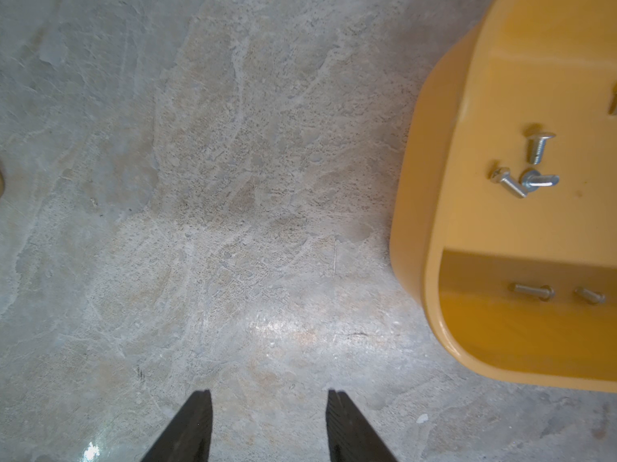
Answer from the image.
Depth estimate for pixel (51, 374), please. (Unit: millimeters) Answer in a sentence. The estimated depth of pixel (51, 374) from the camera is 161 millimeters.
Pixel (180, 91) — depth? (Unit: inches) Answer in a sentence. Seen from the camera, pixel (180, 91) lies at a depth of 5.9 inches.
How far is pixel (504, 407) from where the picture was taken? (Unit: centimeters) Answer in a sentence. Pixel (504, 407) appears at a camera distance of 21.3 centimeters.
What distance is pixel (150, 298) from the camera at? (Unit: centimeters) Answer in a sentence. Pixel (150, 298) is at a depth of 16.4 centimeters.
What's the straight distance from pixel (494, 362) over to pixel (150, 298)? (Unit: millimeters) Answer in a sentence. As the crow flies, pixel (494, 362) to pixel (150, 298) is 190 millimeters.
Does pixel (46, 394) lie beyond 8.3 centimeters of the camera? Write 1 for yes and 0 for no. 1
